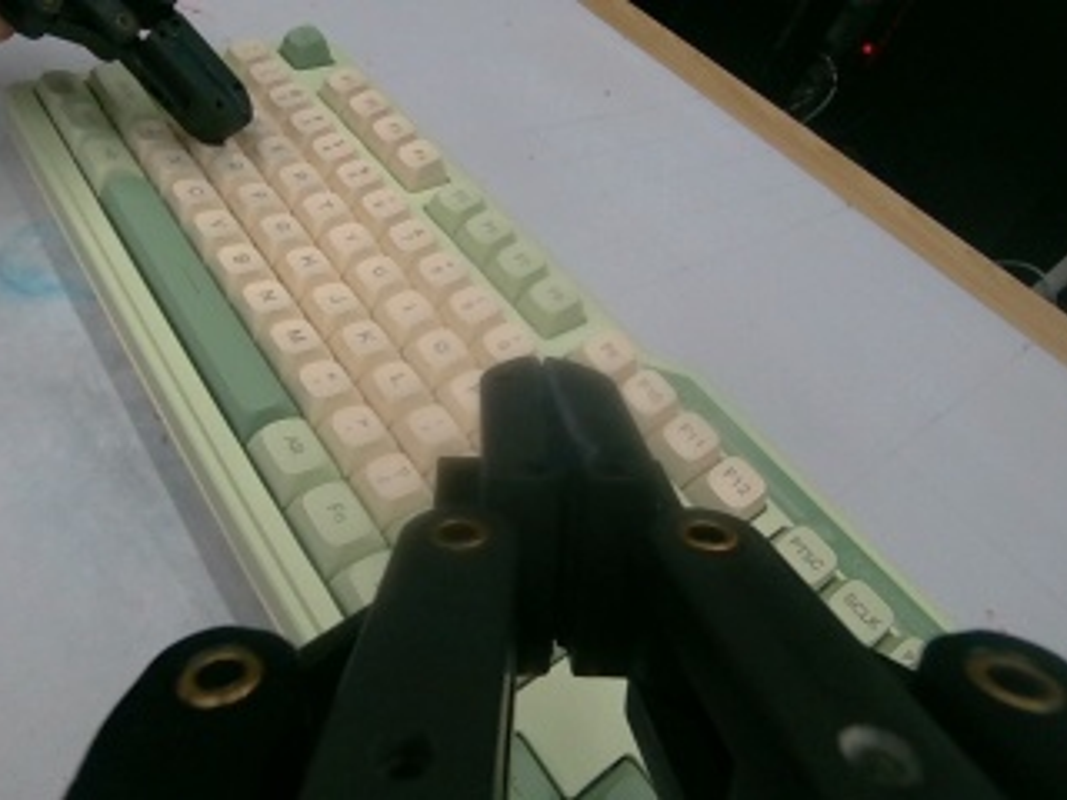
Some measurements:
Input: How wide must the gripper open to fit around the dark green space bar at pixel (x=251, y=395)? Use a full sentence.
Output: The estimated width of the dark green space bar at pixel (x=251, y=395) is 0.018 metres.
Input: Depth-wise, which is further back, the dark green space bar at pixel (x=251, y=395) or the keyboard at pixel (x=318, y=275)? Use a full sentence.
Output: Looking at the dark green space bar at pixel (x=251, y=395) and the keyboard at pixel (x=318, y=275), the one further back is the keyboard.
